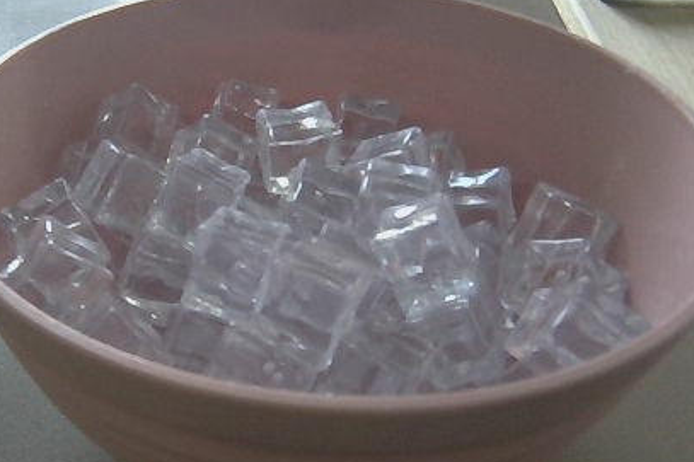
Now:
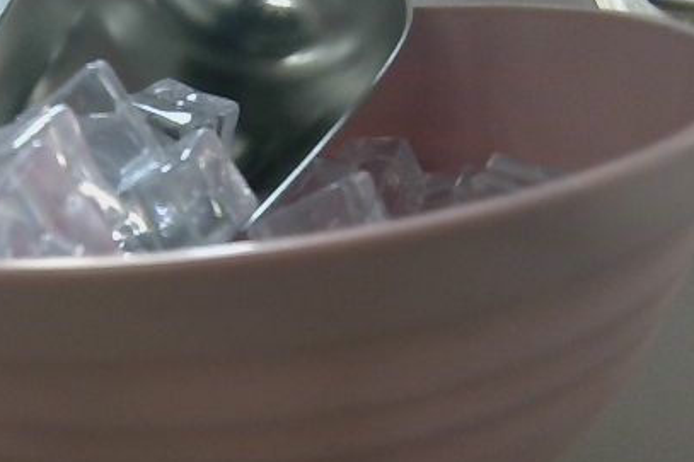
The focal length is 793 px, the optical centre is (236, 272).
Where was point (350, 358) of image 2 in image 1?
moved
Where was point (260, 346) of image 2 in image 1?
moved
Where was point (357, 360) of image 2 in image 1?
moved
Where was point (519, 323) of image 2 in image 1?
moved
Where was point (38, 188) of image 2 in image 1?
moved
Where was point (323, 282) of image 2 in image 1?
moved
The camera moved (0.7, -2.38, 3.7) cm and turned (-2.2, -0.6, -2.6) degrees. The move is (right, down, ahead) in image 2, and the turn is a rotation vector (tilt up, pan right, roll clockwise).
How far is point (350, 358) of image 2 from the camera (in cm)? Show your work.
Same point in image 1: it moved, so can't triangulate
Depth ≈ 10.9 cm
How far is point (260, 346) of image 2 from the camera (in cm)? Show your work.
Same point in image 1: it moved, so can't triangulate
Depth ≈ 10.5 cm
